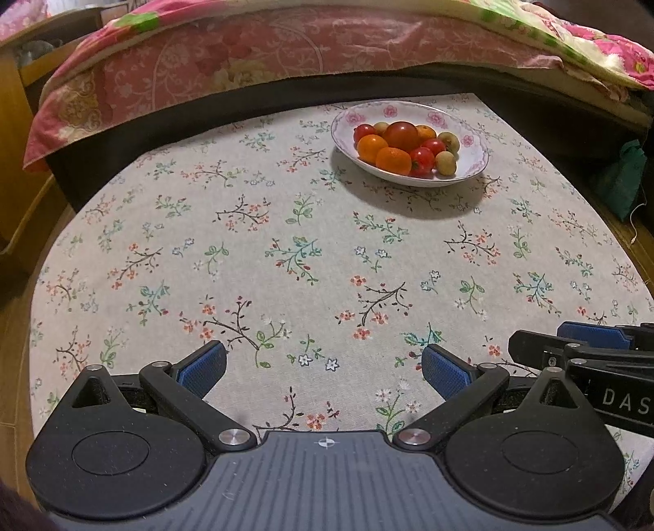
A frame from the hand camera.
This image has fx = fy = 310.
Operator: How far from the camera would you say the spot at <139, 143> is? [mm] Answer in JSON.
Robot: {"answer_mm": 366}
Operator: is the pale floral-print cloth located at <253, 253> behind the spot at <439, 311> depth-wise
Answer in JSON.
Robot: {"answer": true}
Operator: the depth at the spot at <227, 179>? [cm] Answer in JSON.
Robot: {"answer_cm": 31.6}
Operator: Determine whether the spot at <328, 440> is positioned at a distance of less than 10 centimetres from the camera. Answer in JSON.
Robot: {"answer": true}
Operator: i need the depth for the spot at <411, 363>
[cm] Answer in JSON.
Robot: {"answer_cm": 19.7}
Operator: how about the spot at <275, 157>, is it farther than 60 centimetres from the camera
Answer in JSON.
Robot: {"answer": false}
